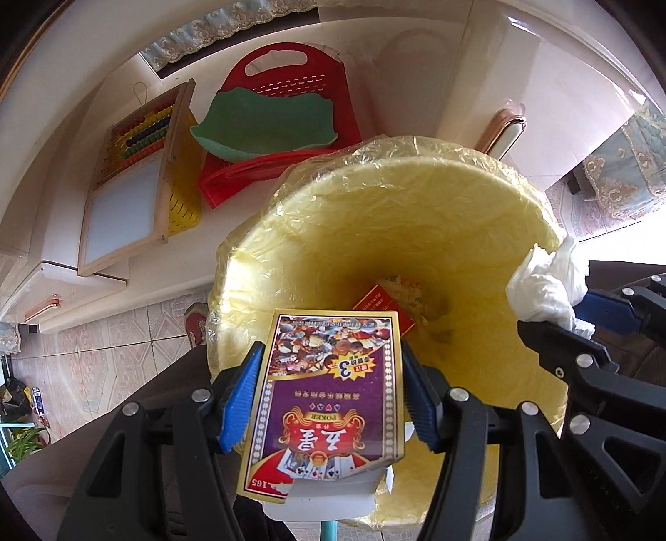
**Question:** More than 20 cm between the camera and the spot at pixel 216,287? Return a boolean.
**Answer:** False

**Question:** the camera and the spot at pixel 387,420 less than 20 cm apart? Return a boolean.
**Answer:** True

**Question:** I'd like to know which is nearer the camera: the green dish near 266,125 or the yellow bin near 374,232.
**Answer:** yellow bin

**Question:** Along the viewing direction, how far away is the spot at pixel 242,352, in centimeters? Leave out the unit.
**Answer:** 14.2

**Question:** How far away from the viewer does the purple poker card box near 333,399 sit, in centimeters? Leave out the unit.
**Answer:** 8.7

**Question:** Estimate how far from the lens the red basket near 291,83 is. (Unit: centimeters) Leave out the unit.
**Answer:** 31.6

